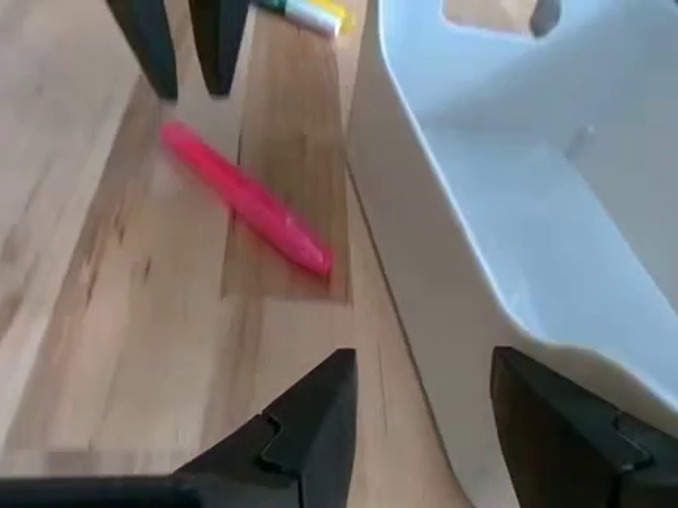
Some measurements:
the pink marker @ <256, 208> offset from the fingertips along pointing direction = 8 centimetres
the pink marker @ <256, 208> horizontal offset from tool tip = 6 centimetres to the left
